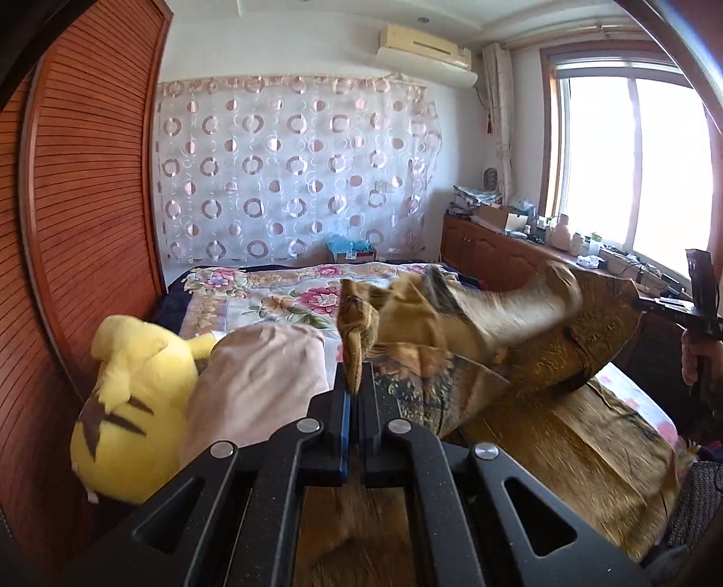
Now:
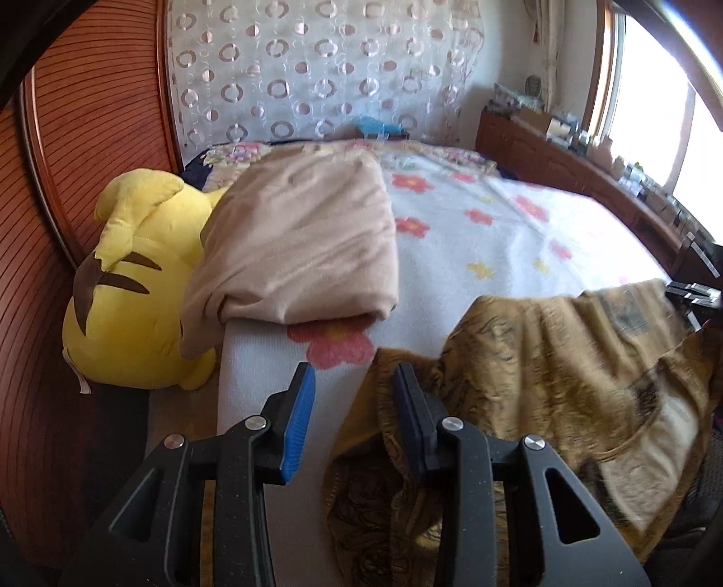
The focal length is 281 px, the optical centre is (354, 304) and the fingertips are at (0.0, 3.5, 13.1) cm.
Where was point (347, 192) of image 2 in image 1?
[292, 388]
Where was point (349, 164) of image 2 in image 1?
[295, 355]
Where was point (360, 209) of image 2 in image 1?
[301, 404]
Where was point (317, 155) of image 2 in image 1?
[271, 344]
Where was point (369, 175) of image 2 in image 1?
[310, 366]
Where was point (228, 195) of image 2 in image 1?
[205, 377]
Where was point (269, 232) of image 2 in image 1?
[238, 428]
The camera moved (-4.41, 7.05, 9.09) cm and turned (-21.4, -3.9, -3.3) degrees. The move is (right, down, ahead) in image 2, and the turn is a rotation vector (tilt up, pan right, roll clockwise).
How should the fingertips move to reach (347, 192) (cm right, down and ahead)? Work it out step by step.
Same point in image 1: (292, 388)
Lens distortion: too large to triangulate
Depth by eye ≈ 22.6 cm
Right of the camera ≈ -0.6 cm
Down from the camera ≈ -9.5 cm
From the fingertips = (right, down, depth) - fingertips = (-0.6, -9.5, 22.6) - (0.0, 3.5, 13.1) = (-0.6, -13.0, 9.5) cm
Is that point where the fingertips would close? no
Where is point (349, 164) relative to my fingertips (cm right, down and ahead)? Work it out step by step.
Same point in image 1: (295, 355)
Lens distortion: too large to triangulate
Depth by eye ≈ 25.5 cm
Right of the camera ≈ -0.6 cm
Down from the camera ≈ -14.0 cm
From the fingertips = (right, down, depth) - fingertips = (-0.6, -14.0, 25.5) - (0.0, 3.5, 13.1) = (-0.6, -17.5, 12.4) cm
Is that point where the fingertips would close? no
